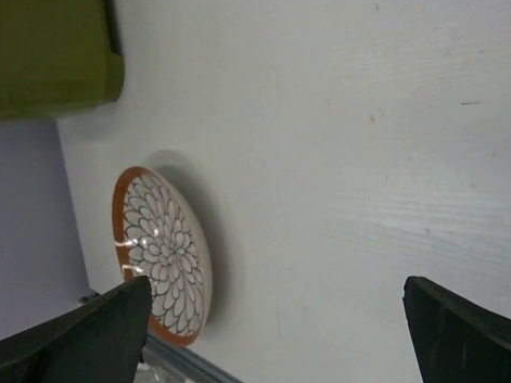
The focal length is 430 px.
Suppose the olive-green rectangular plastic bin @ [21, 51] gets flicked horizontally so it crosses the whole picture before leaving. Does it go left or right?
Right

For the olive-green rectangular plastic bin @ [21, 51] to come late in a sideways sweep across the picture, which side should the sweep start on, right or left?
Right

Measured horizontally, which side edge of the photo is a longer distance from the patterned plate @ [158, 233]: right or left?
Right

